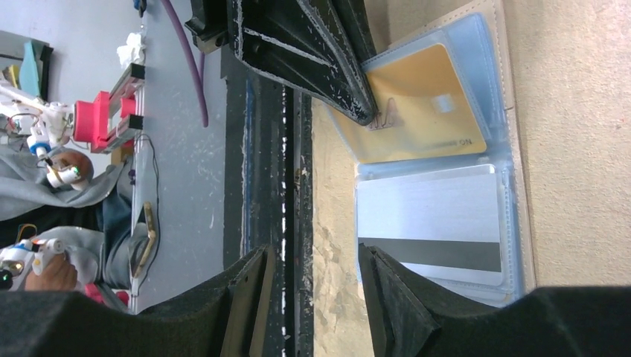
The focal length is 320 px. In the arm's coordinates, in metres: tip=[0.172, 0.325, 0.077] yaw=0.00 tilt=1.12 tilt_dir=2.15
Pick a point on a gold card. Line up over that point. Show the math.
Gold card: pixel (417, 104)
Where the gripper would land: (393, 230)
Offset right in the image ≈ 0.029 m
Offset up in the image ≈ 0.064 m
Image right, in the arm's axes = (cos(yaw), sin(yaw)) = (cos(0.00), sin(0.00)) = (1.000, 0.000)
Image up, in the arm's axes = (-sin(yaw), cos(yaw)) = (0.000, 1.000)
Move = offset right * image right + offset up * image up = 0.029 * (1.000, 0.000) + 0.064 * (0.000, 1.000) = (0.029, 0.064) m
Goal = tip + move = (0.172, 0.325) + (0.029, 0.064) = (0.201, 0.389) m
Length of the move = sqrt(0.029^2 + 0.064^2) = 0.070 m
Lined up before the move (within 0.02 m)? 0.070 >= 0.02, so no
